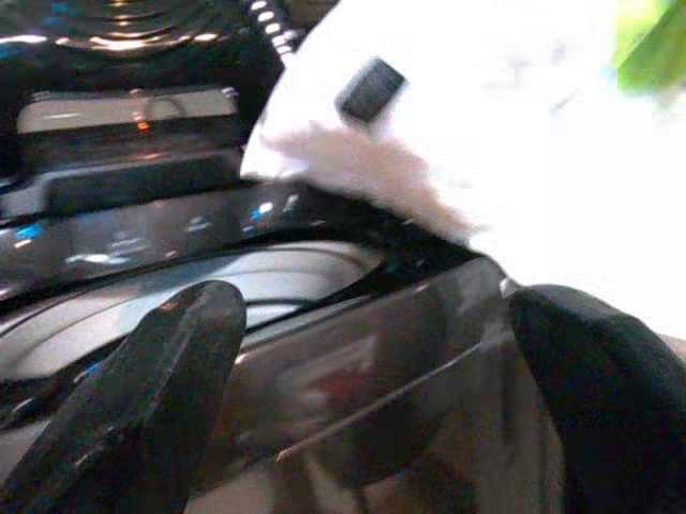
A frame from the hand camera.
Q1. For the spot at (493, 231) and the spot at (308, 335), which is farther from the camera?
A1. the spot at (493, 231)

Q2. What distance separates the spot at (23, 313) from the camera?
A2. 46.3 cm

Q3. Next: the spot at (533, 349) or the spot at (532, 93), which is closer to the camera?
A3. the spot at (533, 349)

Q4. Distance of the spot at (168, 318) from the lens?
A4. 7.7 cm

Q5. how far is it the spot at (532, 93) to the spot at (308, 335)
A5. 15.4 cm

